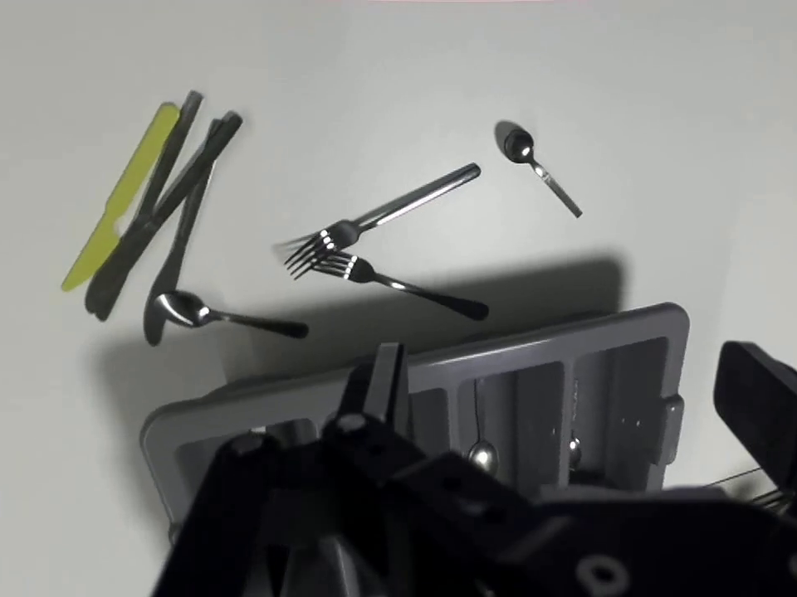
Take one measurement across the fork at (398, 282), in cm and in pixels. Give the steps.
Real size ≈ 18.7 cm
Edge pixels: (322, 259), (488, 310)
Apparent size = √((488 - 322)² + (310 - 259)²) = 174 px
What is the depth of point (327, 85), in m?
0.48
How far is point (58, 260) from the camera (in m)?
0.47
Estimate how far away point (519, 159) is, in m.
0.55
